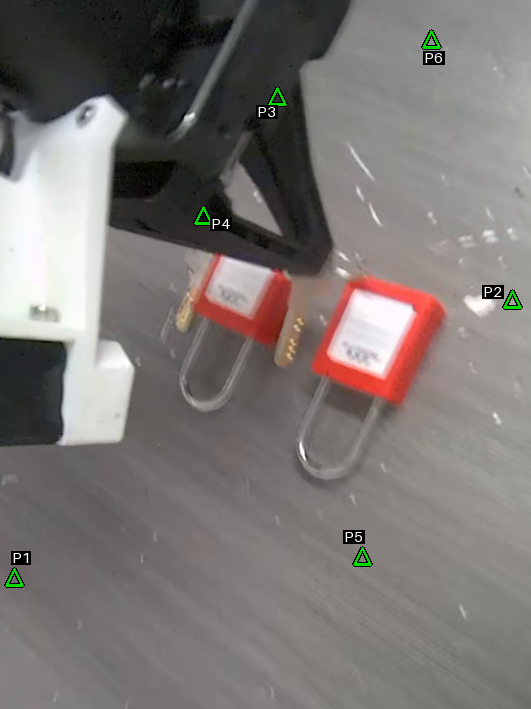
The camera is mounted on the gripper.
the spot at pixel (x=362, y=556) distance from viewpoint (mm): 289
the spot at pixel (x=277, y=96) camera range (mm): 190
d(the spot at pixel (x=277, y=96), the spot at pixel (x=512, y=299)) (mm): 143
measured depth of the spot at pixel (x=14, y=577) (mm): 384
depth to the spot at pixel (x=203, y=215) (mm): 216
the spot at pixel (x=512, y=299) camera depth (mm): 290
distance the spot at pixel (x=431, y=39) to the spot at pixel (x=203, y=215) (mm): 177
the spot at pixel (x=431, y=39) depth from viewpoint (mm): 339
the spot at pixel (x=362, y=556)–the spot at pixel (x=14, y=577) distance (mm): 215
